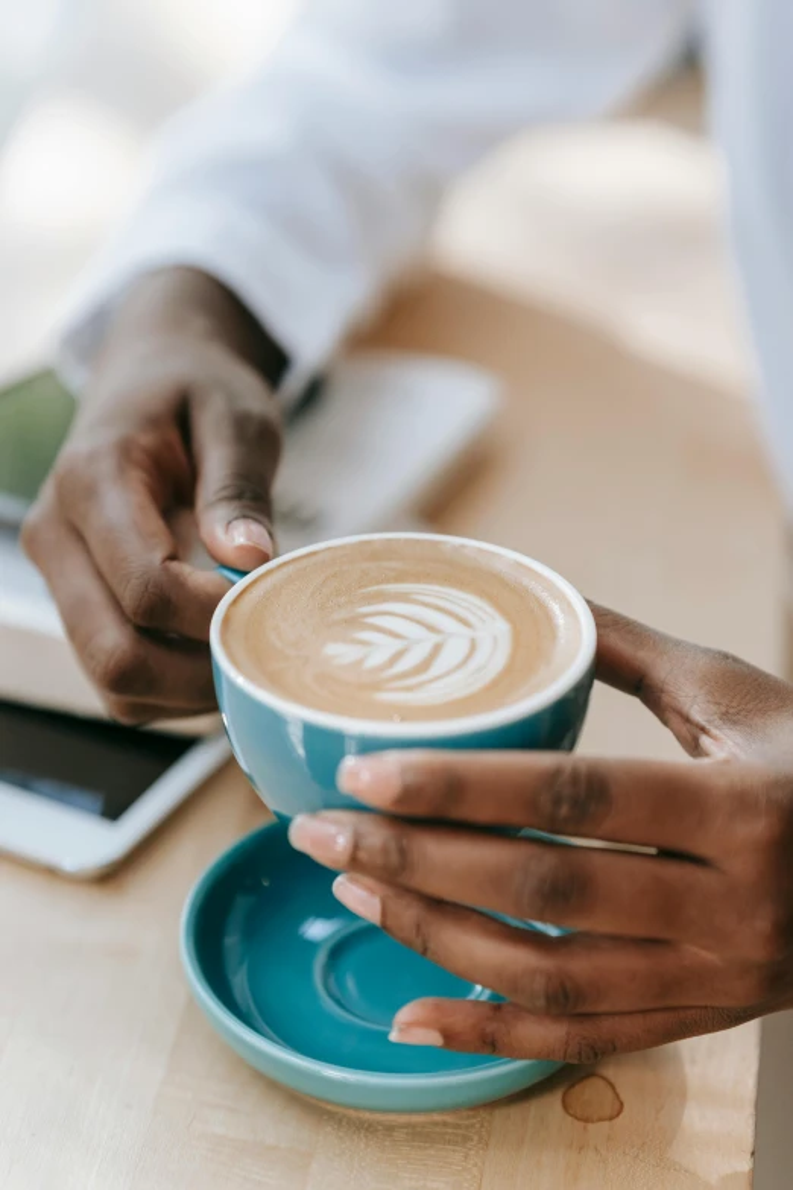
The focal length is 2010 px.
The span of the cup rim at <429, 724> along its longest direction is 10 centimeters.
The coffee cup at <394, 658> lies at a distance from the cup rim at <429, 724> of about 4 centimeters.
